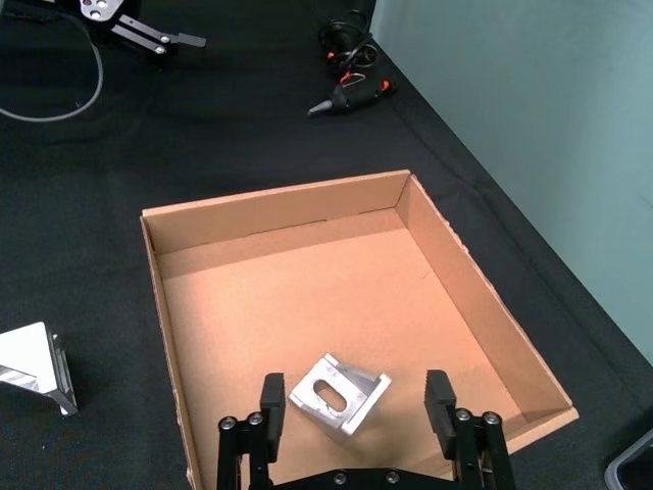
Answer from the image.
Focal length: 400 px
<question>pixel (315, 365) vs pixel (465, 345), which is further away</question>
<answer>pixel (465, 345)</answer>
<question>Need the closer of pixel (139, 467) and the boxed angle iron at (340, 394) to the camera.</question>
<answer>pixel (139, 467)</answer>
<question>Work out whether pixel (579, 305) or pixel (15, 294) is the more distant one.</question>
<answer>pixel (579, 305)</answer>
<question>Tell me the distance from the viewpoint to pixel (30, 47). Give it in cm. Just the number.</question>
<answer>38.2</answer>
